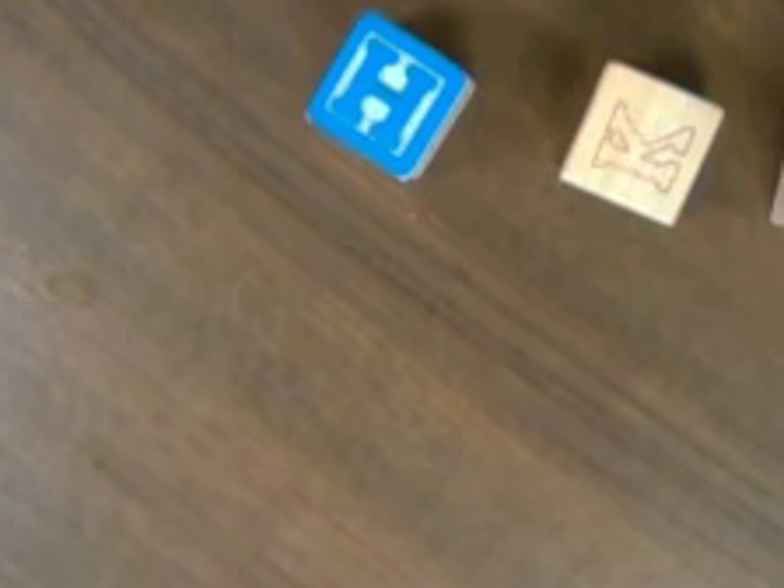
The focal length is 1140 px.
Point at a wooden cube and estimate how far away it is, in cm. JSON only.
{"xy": [652, 127], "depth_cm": 27.5}
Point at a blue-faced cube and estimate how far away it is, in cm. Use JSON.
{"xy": [397, 89], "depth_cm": 27.9}
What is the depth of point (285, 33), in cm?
30.8
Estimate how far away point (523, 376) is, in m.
0.323
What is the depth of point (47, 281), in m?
0.327
